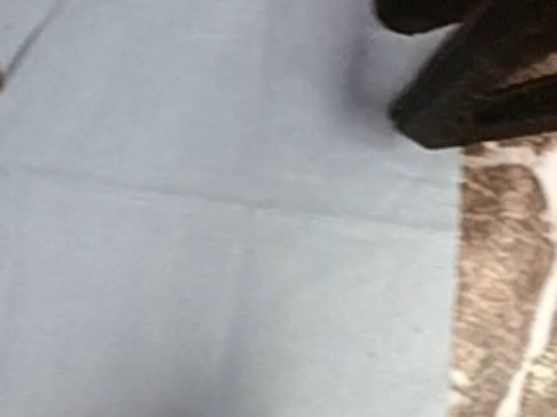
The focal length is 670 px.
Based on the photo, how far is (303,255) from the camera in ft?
0.532

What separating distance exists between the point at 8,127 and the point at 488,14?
0.374 feet

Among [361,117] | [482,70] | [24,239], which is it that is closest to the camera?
[482,70]

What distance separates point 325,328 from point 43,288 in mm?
67

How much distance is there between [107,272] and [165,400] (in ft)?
0.108

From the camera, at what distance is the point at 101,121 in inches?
6.28

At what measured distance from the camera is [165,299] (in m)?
0.154

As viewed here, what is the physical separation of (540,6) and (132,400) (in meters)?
0.118

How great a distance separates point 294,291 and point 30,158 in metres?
0.072

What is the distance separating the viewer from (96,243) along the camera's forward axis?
0.153 metres

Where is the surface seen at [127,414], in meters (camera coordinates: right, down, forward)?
(-0.034, 0.048, 0.147)

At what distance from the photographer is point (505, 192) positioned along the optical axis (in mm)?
176

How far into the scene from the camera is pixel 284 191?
0.164 m

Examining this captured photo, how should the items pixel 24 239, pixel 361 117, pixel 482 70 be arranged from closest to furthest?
pixel 482 70 → pixel 24 239 → pixel 361 117

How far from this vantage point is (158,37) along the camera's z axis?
167mm

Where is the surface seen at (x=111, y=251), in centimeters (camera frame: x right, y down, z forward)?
(-3.9, 1.0, 15.4)

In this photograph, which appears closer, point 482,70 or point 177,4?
point 482,70

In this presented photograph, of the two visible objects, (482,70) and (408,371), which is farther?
(408,371)

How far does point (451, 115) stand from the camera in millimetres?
141

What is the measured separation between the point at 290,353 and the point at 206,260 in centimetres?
3.0

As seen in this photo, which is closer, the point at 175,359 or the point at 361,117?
the point at 175,359

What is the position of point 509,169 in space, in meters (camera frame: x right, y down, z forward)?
(0.064, -0.010, 0.178)

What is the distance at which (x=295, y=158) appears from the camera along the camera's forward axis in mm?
167
